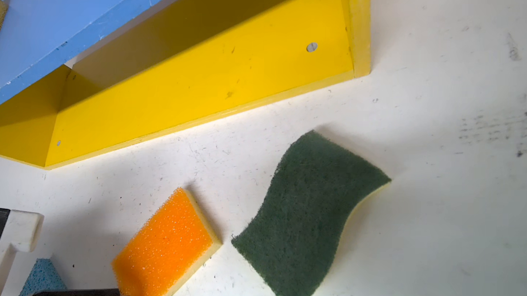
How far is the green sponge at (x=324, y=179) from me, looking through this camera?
18.2 cm
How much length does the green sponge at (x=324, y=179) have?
10.9 cm
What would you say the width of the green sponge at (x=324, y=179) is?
6.1 cm
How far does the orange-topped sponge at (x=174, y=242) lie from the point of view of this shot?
23.8 cm
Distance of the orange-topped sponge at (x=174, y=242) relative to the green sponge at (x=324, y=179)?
14.8 cm
